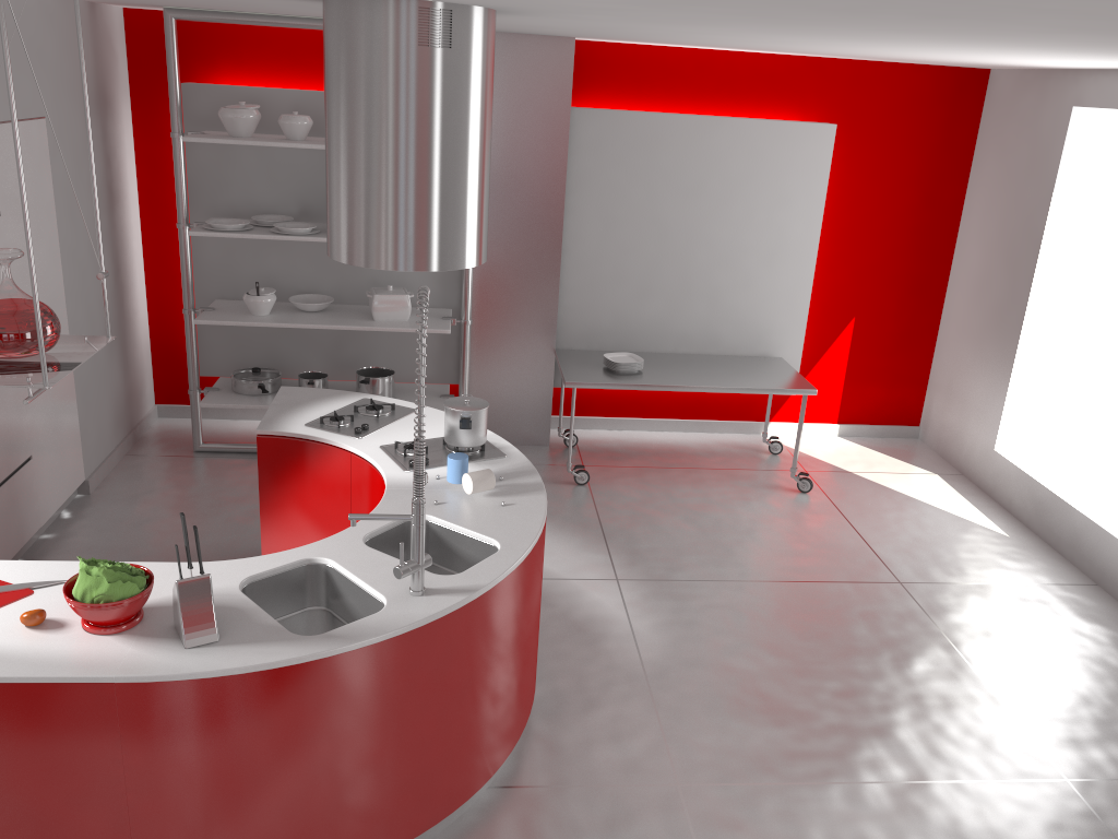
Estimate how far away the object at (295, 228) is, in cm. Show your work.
Edges: (273, 227), (317, 227)
Real size ≈ 25.9 cm
Size in pixels = 317 - 273 = 44 px
Focal length ≈ 970 px
Distance from the camera = focal length × real size / size in pixels = 970 × 25.9 / 44 = 571.0 cm
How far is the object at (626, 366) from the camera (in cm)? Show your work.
Edges: (604, 368), (643, 366)
Real size ≈ 24.3 cm
Size in pixels = √((643 - 604)² + (368 - 366)²) = 39 px
Distance from the camera = focal length × real size / size in pixels = 970 × 24.3 / 39 = 604.4 cm
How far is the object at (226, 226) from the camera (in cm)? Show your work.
Edges: (206, 225), (252, 227)
Real size ≈ 26.4 cm
Size in pixels = √((252 - 206)² + (227 - 225)²) = 46 px
Distance from the camera = focal length × real size / size in pixels = 970 × 26.4 / 46 = 556.7 cm
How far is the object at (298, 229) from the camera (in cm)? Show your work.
Edges: (272, 228), (318, 228)
Real size ≈ 26.5 cm
Size in pixels = 318 - 272 = 46 px
Distance from the camera = focal length × real size / size in pixels = 970 × 26.5 / 46 = 558.8 cm
